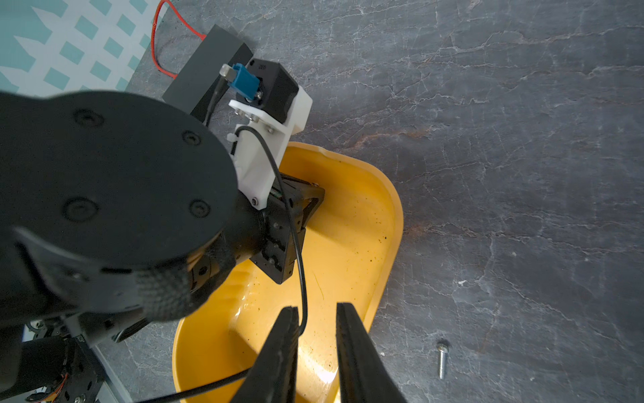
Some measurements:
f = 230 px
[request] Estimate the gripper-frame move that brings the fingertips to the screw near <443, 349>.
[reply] right by 10.6 centimeters, down by 10.6 centimeters, forward by 5.4 centimeters
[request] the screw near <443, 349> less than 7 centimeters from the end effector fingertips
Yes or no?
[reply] no
